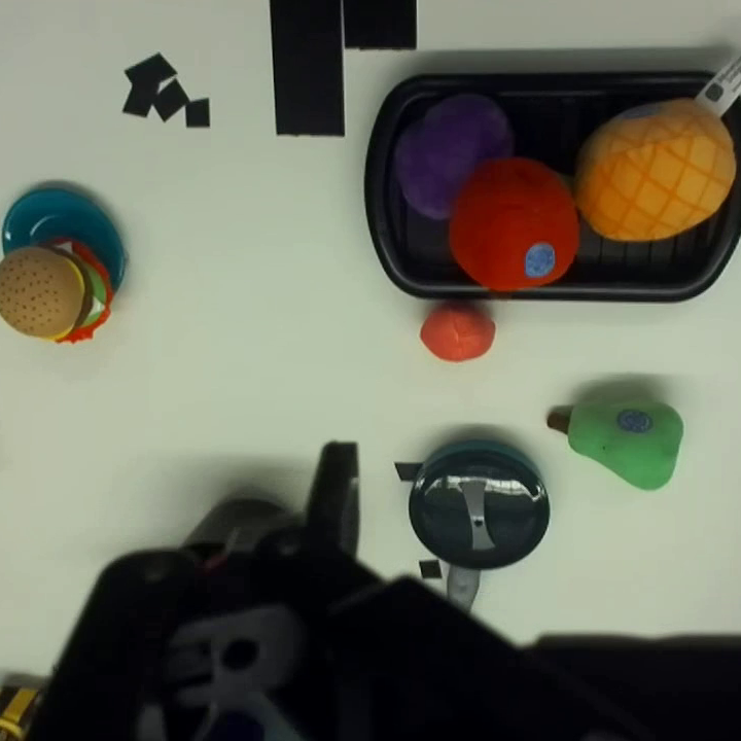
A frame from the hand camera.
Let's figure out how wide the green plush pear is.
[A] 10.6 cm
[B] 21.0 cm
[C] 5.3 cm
C
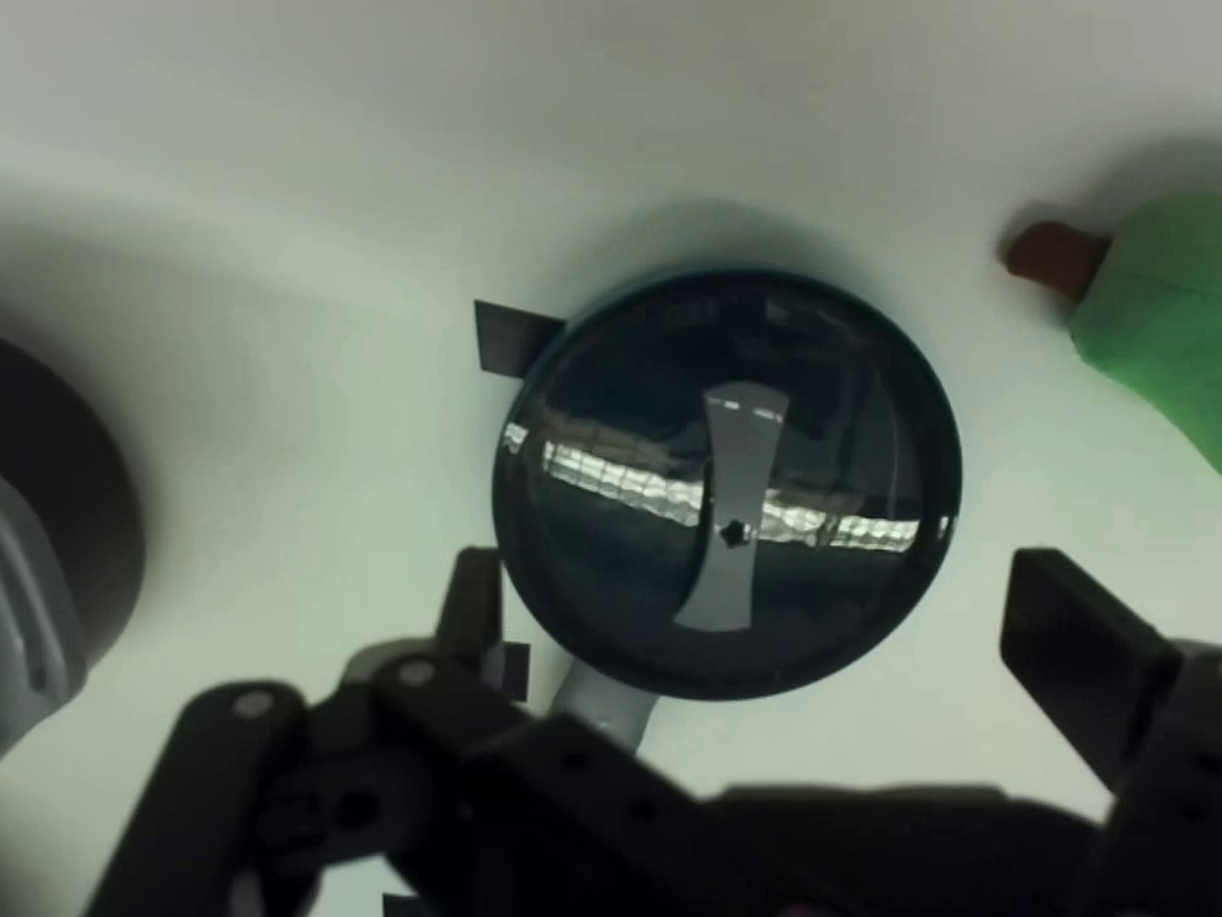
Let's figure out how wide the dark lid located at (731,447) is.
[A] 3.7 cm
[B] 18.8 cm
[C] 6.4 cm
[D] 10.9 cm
D
